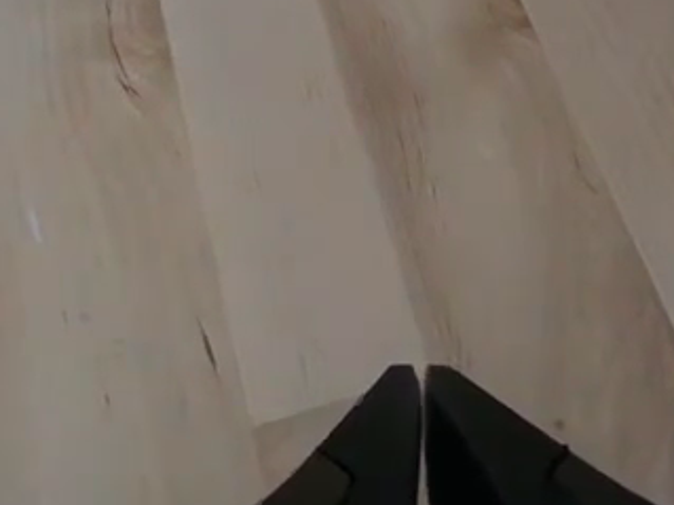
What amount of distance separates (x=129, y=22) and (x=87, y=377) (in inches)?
3.81

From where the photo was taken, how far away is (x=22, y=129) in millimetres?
178

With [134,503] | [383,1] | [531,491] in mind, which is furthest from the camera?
[383,1]

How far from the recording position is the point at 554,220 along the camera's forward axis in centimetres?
15.3

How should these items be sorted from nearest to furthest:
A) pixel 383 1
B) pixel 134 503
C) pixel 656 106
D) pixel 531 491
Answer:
pixel 531 491
pixel 134 503
pixel 656 106
pixel 383 1

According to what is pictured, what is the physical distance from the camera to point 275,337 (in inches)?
5.87

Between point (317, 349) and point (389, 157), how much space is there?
49 millimetres

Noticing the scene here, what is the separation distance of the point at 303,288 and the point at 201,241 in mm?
27

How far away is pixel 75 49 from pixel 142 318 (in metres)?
0.080

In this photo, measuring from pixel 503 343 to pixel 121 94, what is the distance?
4.49 inches

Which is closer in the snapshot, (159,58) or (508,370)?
(508,370)

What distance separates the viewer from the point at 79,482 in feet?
0.464

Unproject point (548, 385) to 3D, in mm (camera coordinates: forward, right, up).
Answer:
(138, 44, -28)

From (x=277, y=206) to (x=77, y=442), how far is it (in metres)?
0.068

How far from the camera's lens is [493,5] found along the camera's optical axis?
17.8 cm

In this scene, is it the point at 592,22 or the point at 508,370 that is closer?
the point at 508,370

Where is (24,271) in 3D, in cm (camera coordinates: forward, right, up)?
(16.2, -7.3, -0.5)

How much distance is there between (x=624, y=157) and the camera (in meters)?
0.157

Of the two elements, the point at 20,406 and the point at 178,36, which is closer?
the point at 20,406

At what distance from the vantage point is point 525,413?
0.137 meters

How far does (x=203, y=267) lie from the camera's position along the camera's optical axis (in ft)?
0.517

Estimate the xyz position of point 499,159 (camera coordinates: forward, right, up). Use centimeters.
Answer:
(16.0, 3.8, 2.2)

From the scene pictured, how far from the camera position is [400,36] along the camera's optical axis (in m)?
0.177
